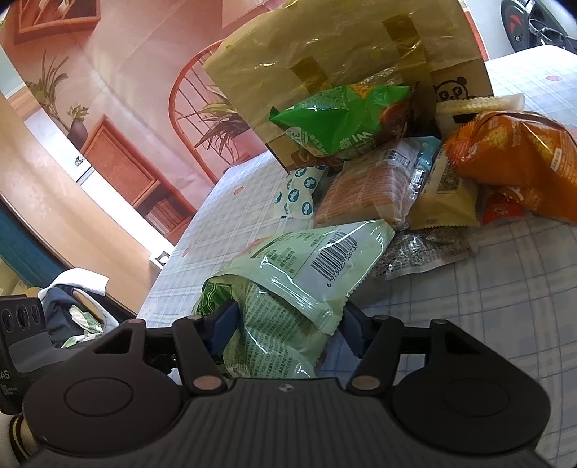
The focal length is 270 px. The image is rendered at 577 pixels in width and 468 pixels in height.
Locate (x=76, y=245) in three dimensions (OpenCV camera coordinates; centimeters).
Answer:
(-91.4, 2.2, 91.3)

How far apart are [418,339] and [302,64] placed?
0.916 feet

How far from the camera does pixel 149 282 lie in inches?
46.71

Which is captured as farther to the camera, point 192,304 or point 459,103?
point 192,304

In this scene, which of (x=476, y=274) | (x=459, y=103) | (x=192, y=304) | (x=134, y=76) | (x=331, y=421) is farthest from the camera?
(x=134, y=76)

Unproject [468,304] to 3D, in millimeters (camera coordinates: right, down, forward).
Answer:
(115, 40, 139)

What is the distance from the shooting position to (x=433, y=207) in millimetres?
183

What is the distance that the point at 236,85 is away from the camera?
0.932ft

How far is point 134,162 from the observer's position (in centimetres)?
72.5

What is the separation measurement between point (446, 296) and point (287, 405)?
149 mm

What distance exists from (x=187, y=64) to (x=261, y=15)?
18.11 inches

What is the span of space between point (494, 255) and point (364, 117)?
0.14 metres

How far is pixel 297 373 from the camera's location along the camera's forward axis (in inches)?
4.19

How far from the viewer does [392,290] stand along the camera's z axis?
0.19 metres

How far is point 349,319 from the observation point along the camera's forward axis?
0.11 m

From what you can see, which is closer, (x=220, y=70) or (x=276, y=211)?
(x=220, y=70)

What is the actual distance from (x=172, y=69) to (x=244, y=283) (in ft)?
2.27

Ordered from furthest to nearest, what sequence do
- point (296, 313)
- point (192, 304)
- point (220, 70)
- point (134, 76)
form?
point (134, 76) > point (192, 304) > point (220, 70) > point (296, 313)

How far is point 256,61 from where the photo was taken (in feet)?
0.83

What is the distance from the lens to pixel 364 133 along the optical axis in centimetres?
19.7

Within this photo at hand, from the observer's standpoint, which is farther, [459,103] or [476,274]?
[459,103]

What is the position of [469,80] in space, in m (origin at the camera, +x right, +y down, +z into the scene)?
(0.192, -0.169, 0.196)

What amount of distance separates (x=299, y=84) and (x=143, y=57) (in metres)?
0.57
